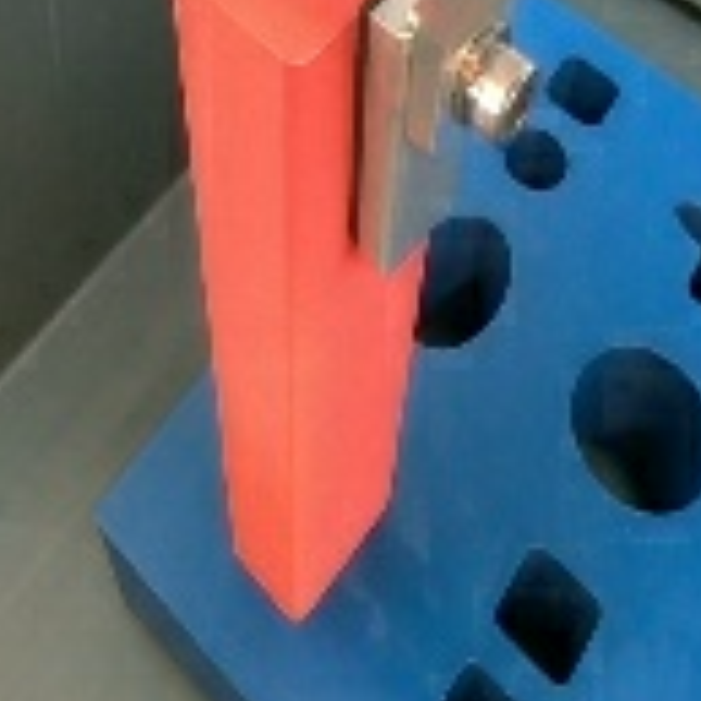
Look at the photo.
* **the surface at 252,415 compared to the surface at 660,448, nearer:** the surface at 252,415
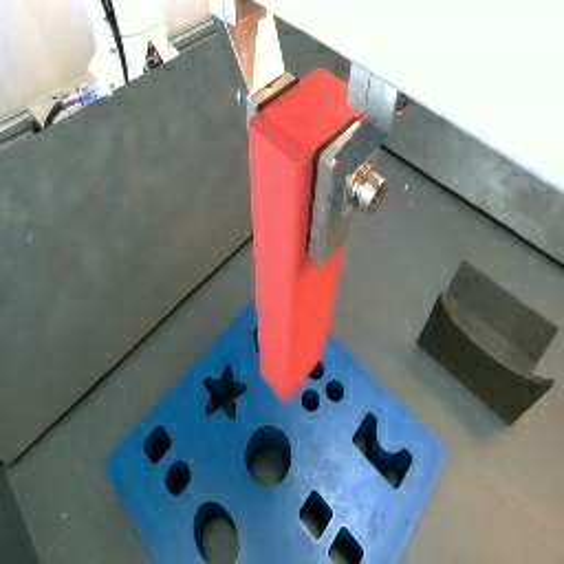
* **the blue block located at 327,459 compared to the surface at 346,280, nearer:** the blue block located at 327,459
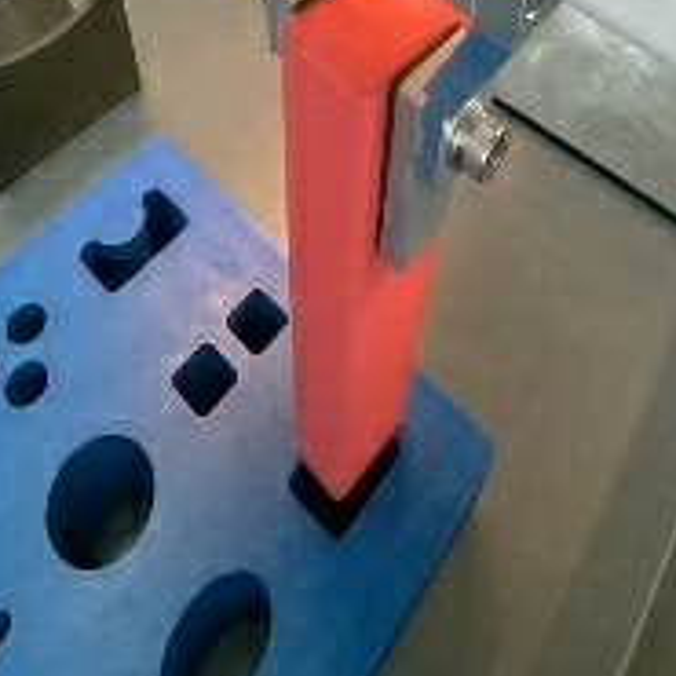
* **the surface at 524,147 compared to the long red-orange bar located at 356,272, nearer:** the long red-orange bar located at 356,272
